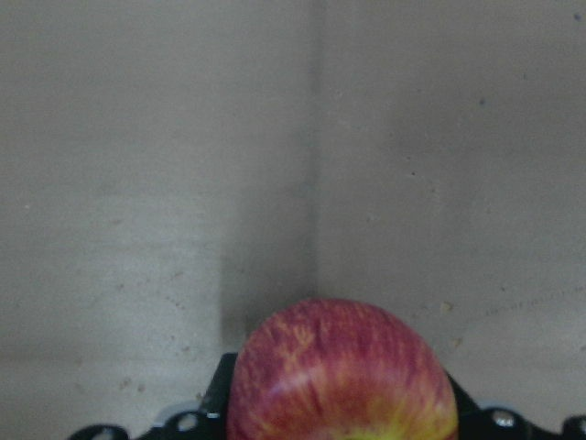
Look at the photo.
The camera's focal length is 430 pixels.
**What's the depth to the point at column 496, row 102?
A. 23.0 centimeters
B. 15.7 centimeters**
B.

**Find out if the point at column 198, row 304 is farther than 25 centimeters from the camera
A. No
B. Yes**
A.

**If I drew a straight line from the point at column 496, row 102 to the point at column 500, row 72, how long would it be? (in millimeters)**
11 millimeters

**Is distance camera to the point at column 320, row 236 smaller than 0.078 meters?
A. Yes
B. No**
B.

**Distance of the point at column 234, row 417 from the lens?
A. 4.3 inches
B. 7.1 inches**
A.

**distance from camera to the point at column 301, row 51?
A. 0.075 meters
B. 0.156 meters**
B.

